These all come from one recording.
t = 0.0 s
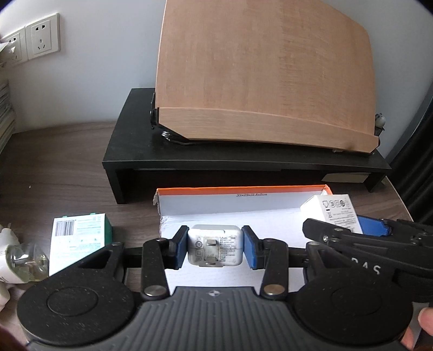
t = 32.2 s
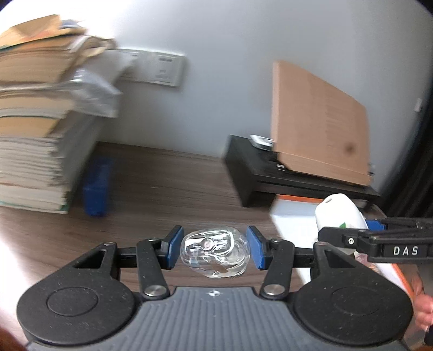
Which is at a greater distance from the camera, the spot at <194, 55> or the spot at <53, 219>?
the spot at <194, 55>
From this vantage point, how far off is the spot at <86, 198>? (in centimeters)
~24.6cm
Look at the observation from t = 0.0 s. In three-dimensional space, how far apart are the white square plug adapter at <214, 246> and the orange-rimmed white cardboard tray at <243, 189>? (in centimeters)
~11.1cm
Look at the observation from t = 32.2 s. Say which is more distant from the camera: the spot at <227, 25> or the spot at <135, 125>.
the spot at <135, 125>
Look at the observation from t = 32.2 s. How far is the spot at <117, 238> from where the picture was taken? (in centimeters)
~25.7cm
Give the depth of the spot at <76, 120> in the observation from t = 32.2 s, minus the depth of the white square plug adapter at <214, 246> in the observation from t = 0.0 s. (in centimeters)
10.3cm
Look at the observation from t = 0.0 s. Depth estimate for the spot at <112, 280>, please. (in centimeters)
~6.1cm
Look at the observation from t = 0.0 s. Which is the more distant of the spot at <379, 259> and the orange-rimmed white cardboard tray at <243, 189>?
the orange-rimmed white cardboard tray at <243, 189>
